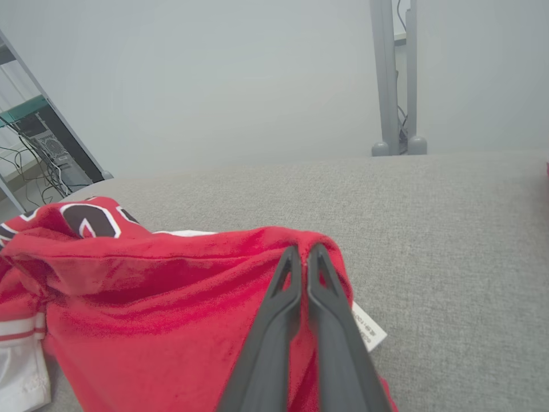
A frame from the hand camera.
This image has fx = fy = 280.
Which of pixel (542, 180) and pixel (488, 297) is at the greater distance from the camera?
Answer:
Pixel (542, 180)
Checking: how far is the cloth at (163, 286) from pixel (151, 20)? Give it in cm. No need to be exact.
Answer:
~70 centimeters
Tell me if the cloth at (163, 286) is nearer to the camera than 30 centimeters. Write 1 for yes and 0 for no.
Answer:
1
